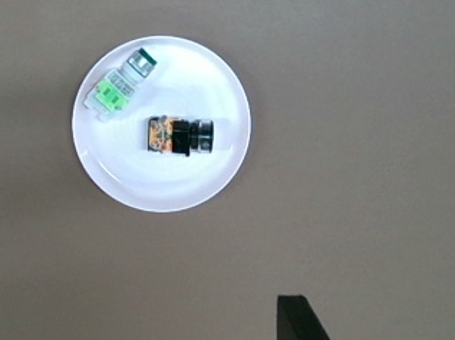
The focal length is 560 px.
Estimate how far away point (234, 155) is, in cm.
58.5
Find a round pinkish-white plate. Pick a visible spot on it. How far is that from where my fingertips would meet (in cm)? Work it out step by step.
Where the fingertips would meet: at (113, 307), depth ≈ 16.4 cm
Round pinkish-white plate: at (161, 175), depth ≈ 59.9 cm
Ahead = object depth - fingertip depth = 59.9 - 16.4 = 43.5 cm
Right of the fingertips ≈ 2.3 cm
Down from the fingertips ≈ 1.6 cm
Total distance = sqrt(ahead^2 + right^2 + down^2) = sqrt(43.5^2 + 2.3^2 + 1.6^2) = 43.6 cm
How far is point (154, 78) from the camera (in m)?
0.585
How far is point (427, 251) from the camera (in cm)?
60.0
